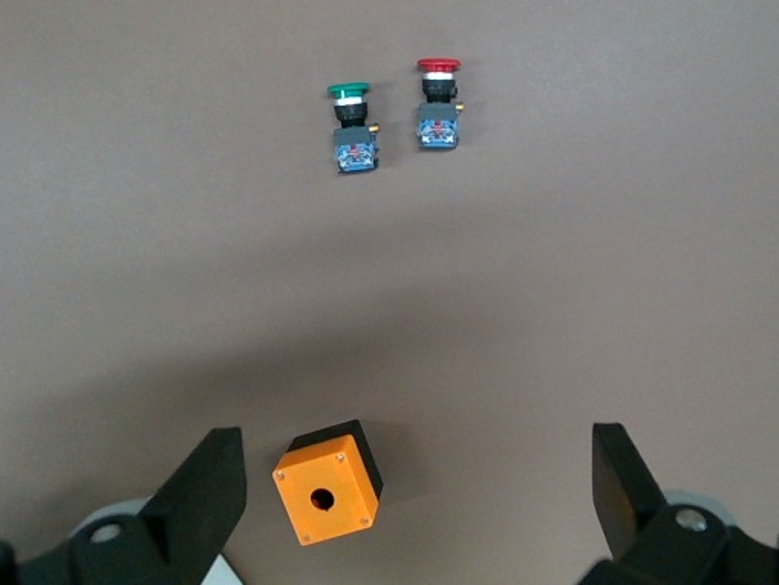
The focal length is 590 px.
Should you shift left or right to be lined up with the orange box at column 326, row 477? left
by how far is the orange box at column 326, row 477 above or below the gripper axis in the wrist cam image
I need it in m. Digits only. Count up as positive. -0.214
how far do I still have to push forward to be even with the orange box at column 326, row 477
I need it in m. Digits only. 0.347
